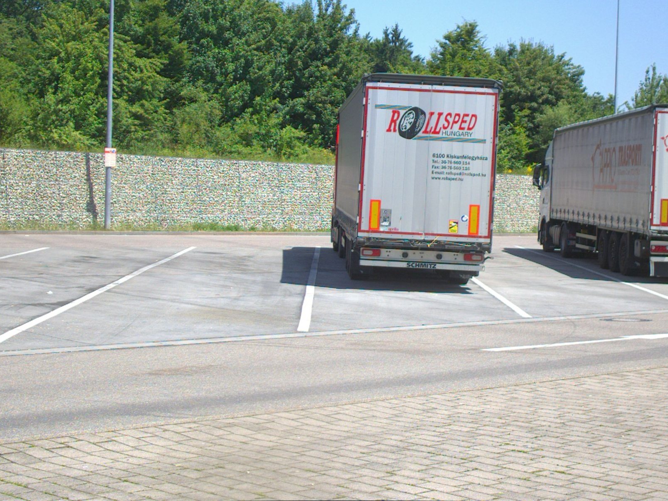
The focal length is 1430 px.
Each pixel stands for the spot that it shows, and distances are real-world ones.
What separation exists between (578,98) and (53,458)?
65754mm

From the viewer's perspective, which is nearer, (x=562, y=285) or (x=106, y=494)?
(x=106, y=494)

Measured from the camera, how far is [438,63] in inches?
2824

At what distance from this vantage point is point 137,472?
7702 mm

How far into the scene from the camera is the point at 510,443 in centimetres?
891

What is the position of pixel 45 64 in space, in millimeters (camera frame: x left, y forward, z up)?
(10599, 52507, 6787)

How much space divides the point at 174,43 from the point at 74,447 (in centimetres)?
4946

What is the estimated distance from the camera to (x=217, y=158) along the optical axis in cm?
5216

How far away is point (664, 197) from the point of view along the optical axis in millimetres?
31521

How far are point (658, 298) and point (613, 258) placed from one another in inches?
401

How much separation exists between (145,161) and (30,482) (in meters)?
43.0

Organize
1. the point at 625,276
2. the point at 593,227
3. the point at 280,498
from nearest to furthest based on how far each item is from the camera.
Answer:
the point at 280,498 → the point at 625,276 → the point at 593,227

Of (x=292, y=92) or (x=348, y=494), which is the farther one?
(x=292, y=92)

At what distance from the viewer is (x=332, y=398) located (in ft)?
38.4

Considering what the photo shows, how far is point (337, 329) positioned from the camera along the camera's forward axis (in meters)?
19.4

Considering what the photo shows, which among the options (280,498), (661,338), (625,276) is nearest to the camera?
(280,498)

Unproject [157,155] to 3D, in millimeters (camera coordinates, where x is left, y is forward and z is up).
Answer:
(6208, 50214, 3293)

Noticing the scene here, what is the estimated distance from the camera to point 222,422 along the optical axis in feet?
30.3

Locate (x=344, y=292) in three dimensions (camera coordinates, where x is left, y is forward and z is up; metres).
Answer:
(-0.19, 25.86, -0.75)

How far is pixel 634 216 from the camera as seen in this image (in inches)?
1378

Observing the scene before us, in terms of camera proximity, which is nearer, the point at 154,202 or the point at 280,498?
the point at 280,498

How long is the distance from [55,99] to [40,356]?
35.7 meters

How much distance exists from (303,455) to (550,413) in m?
2.61
